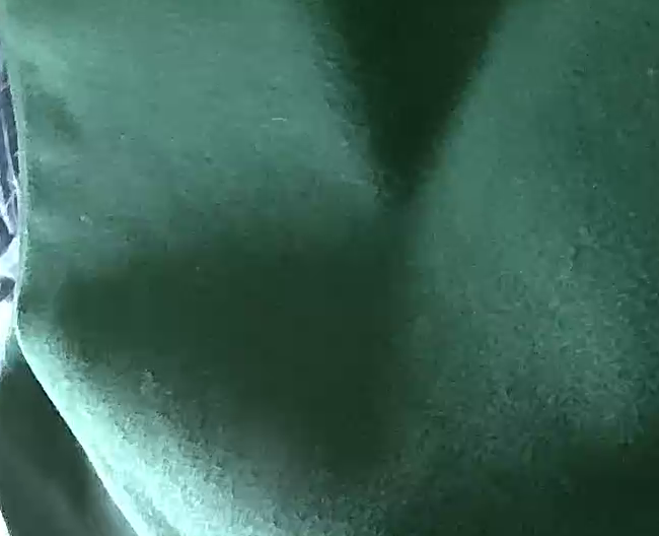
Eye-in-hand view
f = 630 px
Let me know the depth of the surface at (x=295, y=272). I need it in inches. ~5.4in
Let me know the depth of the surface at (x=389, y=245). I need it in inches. ~4.9in
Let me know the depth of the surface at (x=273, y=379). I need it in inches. ~5.4in
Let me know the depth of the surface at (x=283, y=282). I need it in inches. ~5.4in
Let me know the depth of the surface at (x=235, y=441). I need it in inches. ~5.5in
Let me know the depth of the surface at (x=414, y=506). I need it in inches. ~4.5in
